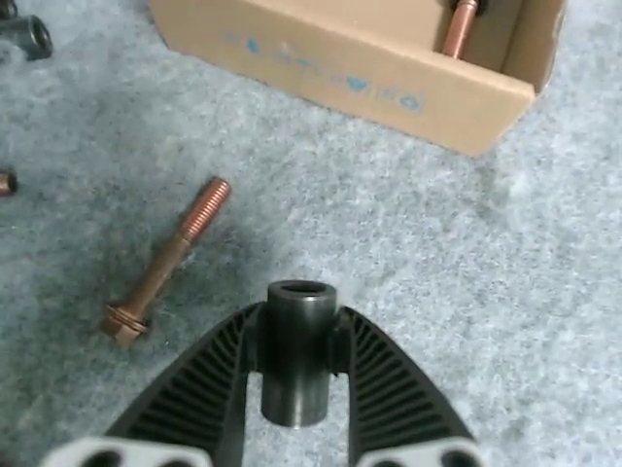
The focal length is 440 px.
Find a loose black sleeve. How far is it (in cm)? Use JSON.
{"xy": [29, 37], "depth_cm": 18.8}
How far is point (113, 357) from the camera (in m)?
0.17
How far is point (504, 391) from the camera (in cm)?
17.2
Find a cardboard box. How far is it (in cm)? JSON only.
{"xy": [340, 68], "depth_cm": 16.9}
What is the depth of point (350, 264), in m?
0.18
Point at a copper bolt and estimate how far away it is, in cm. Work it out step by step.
Pixel: (170, 257)
Endpoints: (112, 336), (230, 189)
Apparent size = √((230 − 112)² + (336 − 189)²) = 189 px
True size ≈ 7.3 cm
Distance from the camera = focal length × true size / apparent size = 440 × 7.3 / 189 = 17.0 cm
